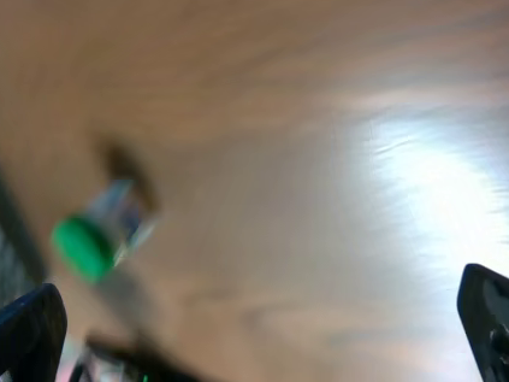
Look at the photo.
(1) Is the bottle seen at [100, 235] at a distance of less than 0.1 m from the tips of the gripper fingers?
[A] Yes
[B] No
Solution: [B] No
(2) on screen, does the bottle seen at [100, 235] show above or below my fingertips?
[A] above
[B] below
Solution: [A] above
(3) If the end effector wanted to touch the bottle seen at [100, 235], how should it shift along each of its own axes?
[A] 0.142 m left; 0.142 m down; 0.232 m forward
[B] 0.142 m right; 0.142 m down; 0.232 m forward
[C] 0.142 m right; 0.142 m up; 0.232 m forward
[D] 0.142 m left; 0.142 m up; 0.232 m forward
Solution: [A] 0.142 m left; 0.142 m down; 0.232 m forward
